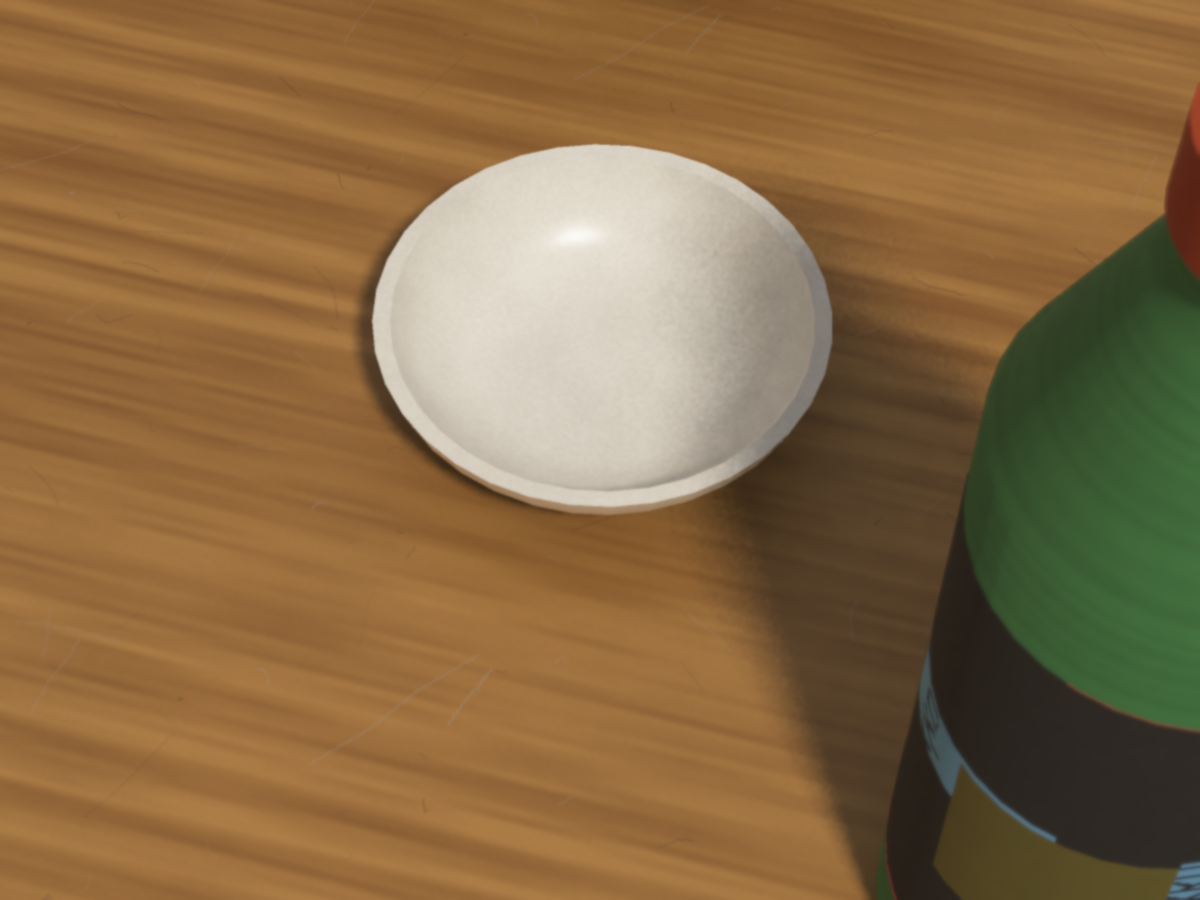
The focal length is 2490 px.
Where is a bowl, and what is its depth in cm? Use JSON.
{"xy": [602, 328], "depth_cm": 45.0}
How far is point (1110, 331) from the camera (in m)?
0.270
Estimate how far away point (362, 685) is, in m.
0.411
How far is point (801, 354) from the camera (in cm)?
43.3
